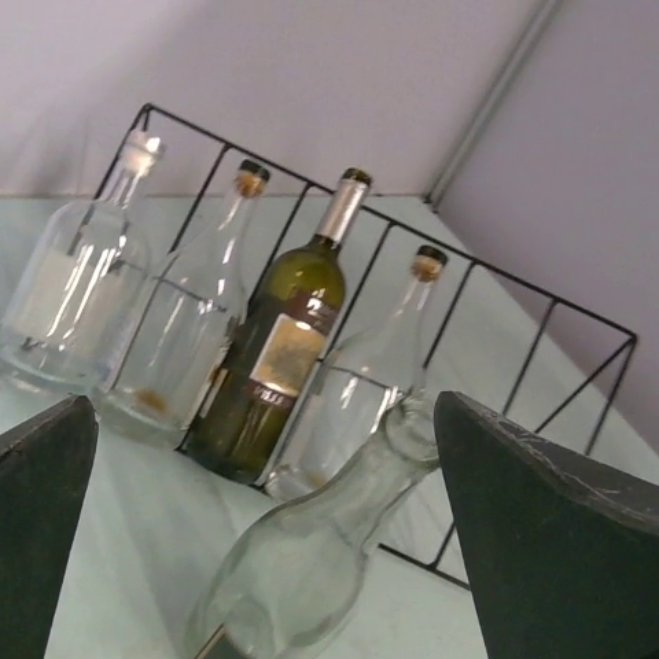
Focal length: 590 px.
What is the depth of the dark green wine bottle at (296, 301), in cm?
50.9
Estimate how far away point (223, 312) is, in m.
0.500
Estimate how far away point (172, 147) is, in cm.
79.9
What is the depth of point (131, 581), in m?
0.453
